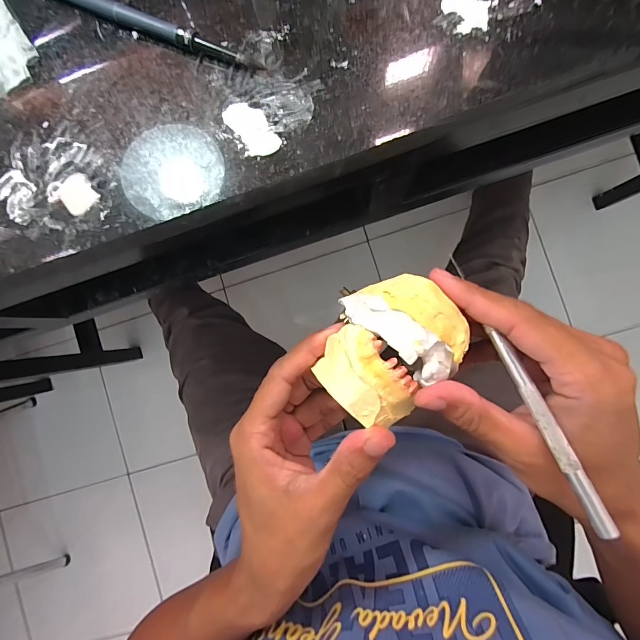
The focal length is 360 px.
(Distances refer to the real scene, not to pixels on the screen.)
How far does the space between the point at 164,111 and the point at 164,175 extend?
0.034 m

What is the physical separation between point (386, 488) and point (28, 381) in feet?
3.617

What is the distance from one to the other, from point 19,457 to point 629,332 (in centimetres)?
181.7

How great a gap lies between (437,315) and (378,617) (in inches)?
7.83

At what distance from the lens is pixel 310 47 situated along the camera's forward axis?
177 mm

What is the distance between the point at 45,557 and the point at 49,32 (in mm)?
1271

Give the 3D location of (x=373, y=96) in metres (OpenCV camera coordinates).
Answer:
(0.026, -0.111, 0.175)

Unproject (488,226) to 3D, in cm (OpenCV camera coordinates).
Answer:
(32.2, -18.1, 69.9)

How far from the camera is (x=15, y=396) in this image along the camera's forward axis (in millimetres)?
953

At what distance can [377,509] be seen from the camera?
30.7 centimetres

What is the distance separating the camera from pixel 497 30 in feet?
0.563

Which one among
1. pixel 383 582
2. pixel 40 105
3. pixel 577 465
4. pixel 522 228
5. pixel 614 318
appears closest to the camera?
pixel 577 465

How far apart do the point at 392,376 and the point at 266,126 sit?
0.458ft

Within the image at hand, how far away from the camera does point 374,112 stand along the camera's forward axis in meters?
0.175

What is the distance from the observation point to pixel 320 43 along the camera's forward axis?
0.580 ft

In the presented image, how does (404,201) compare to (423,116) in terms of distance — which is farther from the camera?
(404,201)

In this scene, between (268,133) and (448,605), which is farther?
(448,605)

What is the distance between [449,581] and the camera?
9.70 inches

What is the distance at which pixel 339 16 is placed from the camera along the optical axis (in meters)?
0.176

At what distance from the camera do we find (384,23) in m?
0.175

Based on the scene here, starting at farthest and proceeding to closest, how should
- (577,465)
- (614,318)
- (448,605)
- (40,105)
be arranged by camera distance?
(614,318), (448,605), (40,105), (577,465)

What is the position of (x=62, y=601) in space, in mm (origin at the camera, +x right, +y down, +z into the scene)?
(-732, 798, 1011)

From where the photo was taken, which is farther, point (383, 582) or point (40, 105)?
point (383, 582)
